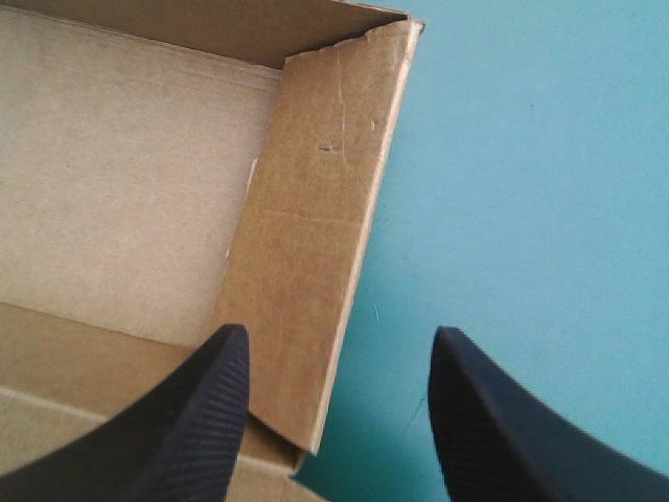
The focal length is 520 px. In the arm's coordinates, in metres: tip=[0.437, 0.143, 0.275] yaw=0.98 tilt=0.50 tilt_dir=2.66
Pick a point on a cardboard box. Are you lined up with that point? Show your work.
Cardboard box: at (193, 146)
Going straight down, the gripper lands at: (347, 335)
Offset right in the image ≈ -0.099 m
Offset up in the image ≈ 0.106 m
Image right, in the arm's axes = (cos(yaw), sin(yaw)) = (cos(0.98), sin(0.98)) = (0.557, 0.830)
Image up, in the arm's axes = (-sin(yaw), cos(yaw)) = (-0.830, 0.557)
Move = offset right × image right + offset up × image up = -0.099 × (0.557, 0.830) + 0.106 × (-0.830, 0.557) = (-0.143, -0.023) m
Target = tip + move = (0.437, 0.143) + (-0.143, -0.023) = (0.294, 0.120) m
Distance to move = √((-0.143)² + (-0.023)²) = 0.145 m
Lined up (within 0.02 m)? 0.145 ≥ 0.02, so no
